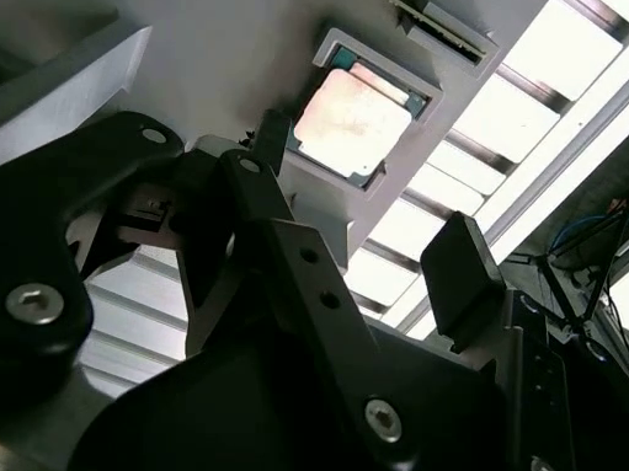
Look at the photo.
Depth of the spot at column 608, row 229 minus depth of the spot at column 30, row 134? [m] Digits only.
1.052
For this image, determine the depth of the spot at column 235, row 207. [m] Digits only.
0.099
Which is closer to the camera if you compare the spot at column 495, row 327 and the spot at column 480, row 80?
spot at column 495, row 327
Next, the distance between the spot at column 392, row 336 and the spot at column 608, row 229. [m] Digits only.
1.325
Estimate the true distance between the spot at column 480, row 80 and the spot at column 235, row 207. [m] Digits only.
0.162
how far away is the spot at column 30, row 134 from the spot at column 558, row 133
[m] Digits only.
0.227
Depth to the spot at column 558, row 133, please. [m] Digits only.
0.237
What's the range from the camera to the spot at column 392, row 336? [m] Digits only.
0.088
